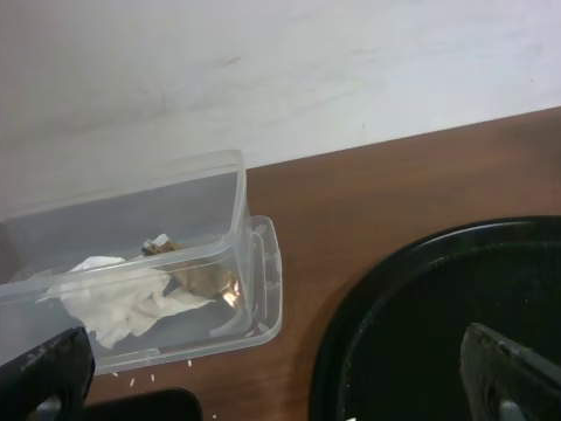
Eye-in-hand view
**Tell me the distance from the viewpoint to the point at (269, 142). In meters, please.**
0.62 meters

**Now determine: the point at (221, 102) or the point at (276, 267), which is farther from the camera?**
The point at (221, 102)

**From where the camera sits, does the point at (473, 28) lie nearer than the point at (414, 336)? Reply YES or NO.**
NO

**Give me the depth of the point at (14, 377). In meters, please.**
0.07 meters

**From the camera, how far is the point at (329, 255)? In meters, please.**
0.40 meters

